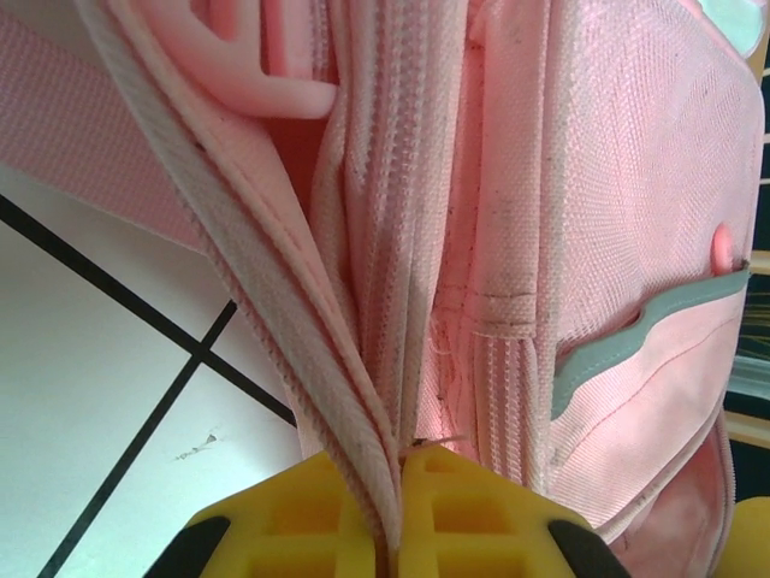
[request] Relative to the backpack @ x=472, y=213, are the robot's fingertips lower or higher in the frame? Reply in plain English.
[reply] In the frame, the robot's fingertips appear lower than the backpack @ x=472, y=213.
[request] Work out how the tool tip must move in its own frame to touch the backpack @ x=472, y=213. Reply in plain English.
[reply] In the gripper's own frame, the offset from the fingertips to the backpack @ x=472, y=213 is 0.7 in right, 1.7 in up and 1.2 in forward.
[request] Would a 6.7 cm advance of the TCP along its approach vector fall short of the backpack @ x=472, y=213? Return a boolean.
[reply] false
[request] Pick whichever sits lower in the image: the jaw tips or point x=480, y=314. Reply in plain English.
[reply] In the image, the jaw tips appear lower than point x=480, y=314.
